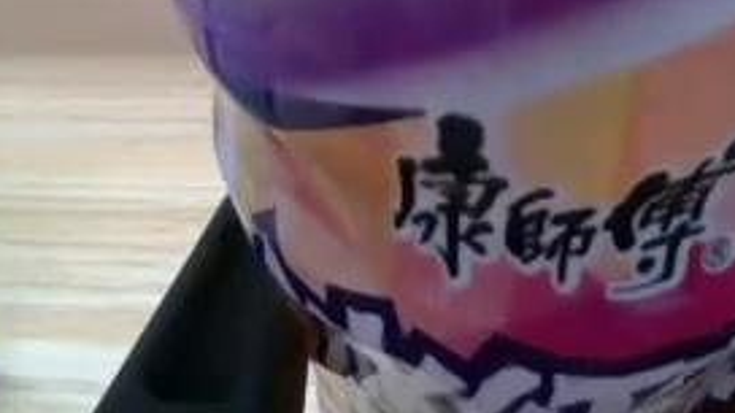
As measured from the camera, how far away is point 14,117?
1.157 feet

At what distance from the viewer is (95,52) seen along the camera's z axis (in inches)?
15.05

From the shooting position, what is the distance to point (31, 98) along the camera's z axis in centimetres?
36.2

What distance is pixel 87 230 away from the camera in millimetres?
294

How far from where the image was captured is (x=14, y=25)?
408 millimetres

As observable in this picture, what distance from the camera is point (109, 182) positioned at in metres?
0.313

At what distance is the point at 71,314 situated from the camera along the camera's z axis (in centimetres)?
26.6

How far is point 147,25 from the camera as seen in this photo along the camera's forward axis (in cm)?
39.6
